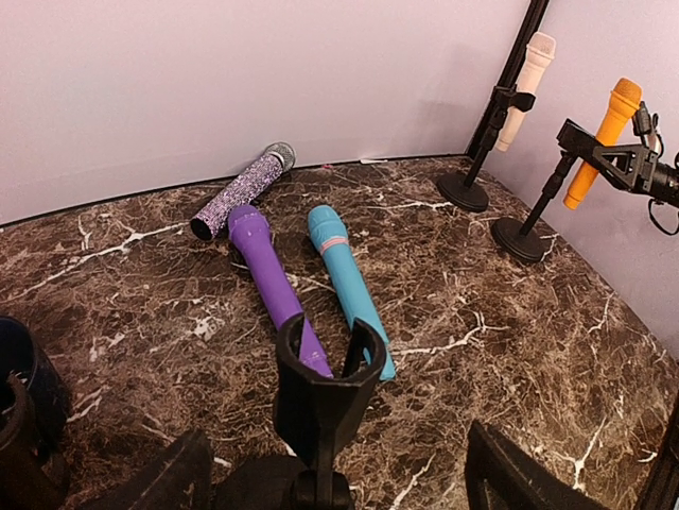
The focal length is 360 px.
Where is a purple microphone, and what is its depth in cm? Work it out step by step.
Pixel: (277, 159)
Edges: (233, 180), (252, 199)
Size in the image = sqrt((252 - 233)^2 + (199 - 180)^2) = 27 px
Real size ≈ 3.6 cm
Depth = focal length * real size / size in the image = 360 * 3.6 / 27 = 48.0 cm
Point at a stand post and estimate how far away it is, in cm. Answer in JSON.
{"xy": [458, 188], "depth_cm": 66.0}
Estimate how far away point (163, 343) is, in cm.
32.2
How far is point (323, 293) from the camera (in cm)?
41.7
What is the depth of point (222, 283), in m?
0.393
